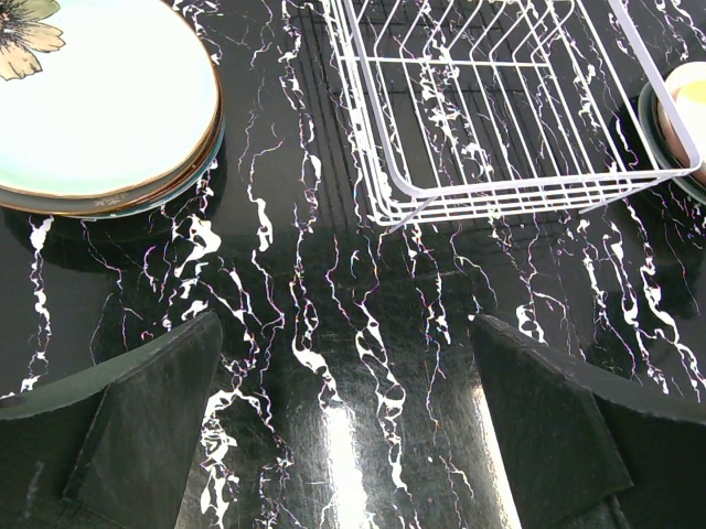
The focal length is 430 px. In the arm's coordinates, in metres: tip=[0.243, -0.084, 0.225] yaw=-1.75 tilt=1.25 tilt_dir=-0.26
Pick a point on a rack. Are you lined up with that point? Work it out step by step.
Rack: pixel (481, 109)
Where the gripper would land, going straight down: (287, 387)
Gap right in the picture ≈ 0.207 m
Gap up in the picture ≈ 0.324 m
Picture right, in the arm's axes = (cos(yaw), sin(yaw)) = (cos(-1.75), sin(-1.75)) = (-0.178, -0.984)
Picture up, in the arm's axes = (-sin(yaw), cos(yaw)) = (0.984, -0.178)
Move = gap right * picture right + gap up * picture up = 0.207 * (-0.178, -0.984) + 0.324 * (0.984, -0.178) = (0.282, -0.261) m
Goal = tip + move = (0.243, -0.084) + (0.282, -0.261) = (0.525, -0.345) m
Distance to move = sqrt(0.282^2 + (-0.261)^2) = 0.384 m
Lined up (within 0.02 m)? 0.384 >= 0.02, so no
